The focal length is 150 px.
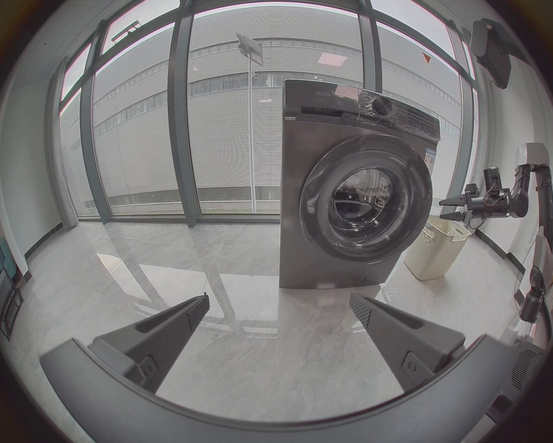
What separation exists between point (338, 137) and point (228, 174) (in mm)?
1001

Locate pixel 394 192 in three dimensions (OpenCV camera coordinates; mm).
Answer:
(432, -106, 453)

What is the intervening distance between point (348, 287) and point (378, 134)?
68.9 cm

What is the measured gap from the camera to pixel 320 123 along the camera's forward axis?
1.183ft

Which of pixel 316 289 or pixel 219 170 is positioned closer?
pixel 316 289

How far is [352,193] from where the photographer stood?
46.5cm

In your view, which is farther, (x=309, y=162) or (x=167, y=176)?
(x=167, y=176)

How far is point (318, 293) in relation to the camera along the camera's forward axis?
683 mm

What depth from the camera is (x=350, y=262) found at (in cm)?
58.8

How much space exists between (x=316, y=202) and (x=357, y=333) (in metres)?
0.570

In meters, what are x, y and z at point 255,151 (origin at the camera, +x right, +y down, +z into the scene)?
(-0.160, -0.541, 1.088)

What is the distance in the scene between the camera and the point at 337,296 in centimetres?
66.3

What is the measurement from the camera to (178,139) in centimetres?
90.2

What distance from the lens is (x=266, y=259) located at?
2.968 ft

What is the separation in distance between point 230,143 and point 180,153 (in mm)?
400

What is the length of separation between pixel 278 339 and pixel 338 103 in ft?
2.672

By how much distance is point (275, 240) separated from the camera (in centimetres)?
107.8

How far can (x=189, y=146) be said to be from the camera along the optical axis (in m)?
1.041

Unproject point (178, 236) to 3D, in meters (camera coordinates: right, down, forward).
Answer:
(-0.810, 0.126, 1.103)

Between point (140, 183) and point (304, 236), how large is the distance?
1670 mm

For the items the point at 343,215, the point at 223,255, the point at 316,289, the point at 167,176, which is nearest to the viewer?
the point at 343,215

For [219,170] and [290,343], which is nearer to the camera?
[290,343]

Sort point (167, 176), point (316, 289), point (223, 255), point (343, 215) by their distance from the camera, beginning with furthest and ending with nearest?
point (167, 176) > point (223, 255) > point (316, 289) > point (343, 215)
